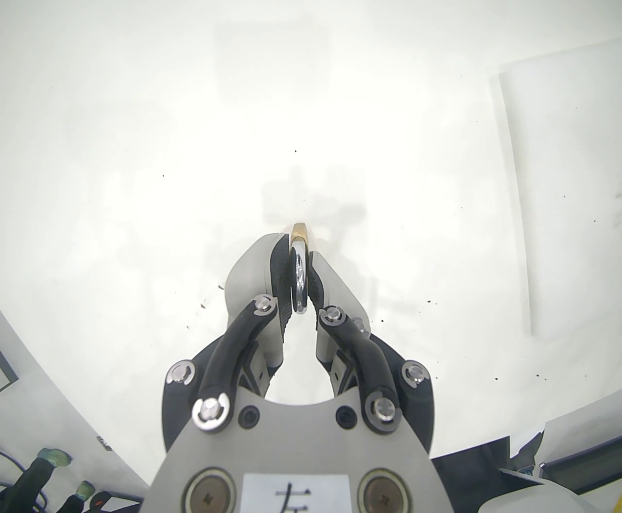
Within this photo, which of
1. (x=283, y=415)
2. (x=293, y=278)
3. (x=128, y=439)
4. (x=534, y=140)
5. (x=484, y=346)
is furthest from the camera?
(x=128, y=439)

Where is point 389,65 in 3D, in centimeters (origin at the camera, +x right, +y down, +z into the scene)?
(5.0, -11.0, 12.8)

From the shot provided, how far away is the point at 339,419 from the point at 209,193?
0.487 ft

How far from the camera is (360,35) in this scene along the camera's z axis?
0.408 ft

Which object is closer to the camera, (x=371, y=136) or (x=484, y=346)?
(x=371, y=136)

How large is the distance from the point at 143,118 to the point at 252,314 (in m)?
0.150

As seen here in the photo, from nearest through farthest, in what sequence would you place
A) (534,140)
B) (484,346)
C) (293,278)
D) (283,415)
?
(283,415)
(293,278)
(534,140)
(484,346)

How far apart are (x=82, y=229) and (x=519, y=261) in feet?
1.071

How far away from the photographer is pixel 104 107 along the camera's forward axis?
142 mm

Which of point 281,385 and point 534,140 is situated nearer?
point 534,140

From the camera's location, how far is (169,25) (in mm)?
127

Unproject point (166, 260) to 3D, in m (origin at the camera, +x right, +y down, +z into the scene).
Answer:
(-0.103, 0.002, 0.174)

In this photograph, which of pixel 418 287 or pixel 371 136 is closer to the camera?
pixel 371 136

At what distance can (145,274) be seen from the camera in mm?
179

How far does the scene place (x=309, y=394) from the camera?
8.28 inches

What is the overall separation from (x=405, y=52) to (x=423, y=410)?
0.174 m

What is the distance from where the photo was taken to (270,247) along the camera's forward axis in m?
0.113

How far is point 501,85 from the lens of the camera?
127 mm

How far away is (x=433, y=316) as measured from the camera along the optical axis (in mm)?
177

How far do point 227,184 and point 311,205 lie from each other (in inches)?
2.28

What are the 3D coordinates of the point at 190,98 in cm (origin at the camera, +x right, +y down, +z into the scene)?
(-6.9, -9.8, 13.9)

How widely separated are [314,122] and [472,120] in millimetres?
96

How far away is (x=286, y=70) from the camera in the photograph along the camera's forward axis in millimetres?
132
